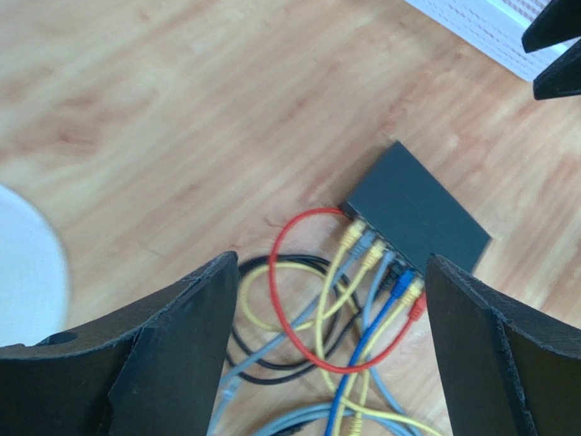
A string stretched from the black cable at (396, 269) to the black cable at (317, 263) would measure 8.1 cm.
